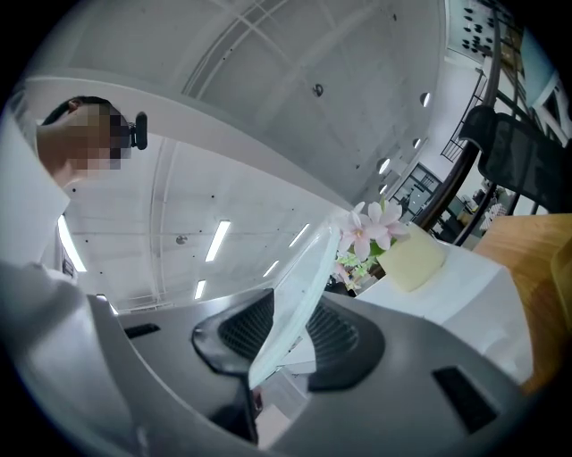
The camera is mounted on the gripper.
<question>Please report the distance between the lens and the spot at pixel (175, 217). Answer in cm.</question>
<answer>201.8</answer>
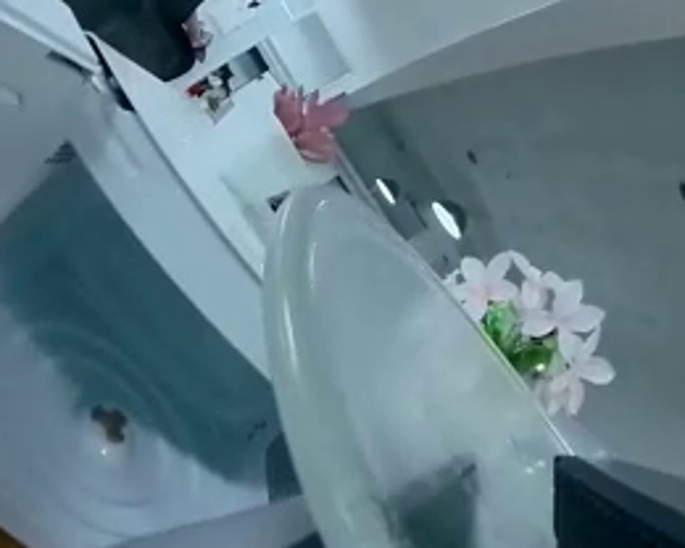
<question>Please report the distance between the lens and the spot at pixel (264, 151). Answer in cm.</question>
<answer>24.6</answer>
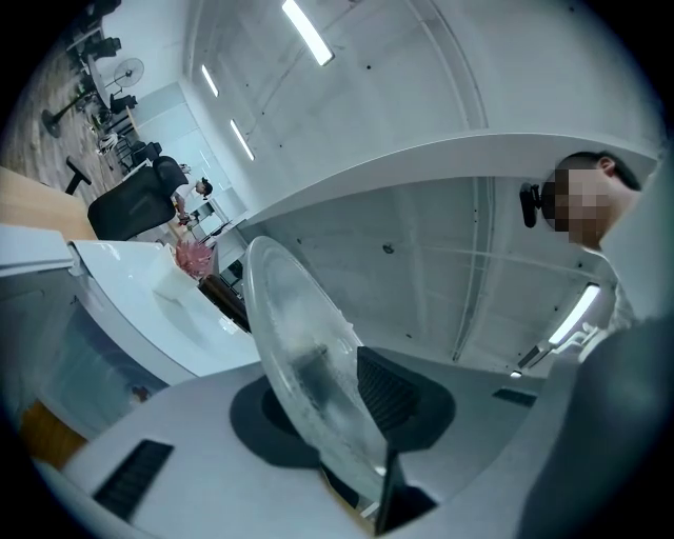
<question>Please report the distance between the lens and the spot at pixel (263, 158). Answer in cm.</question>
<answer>292.8</answer>
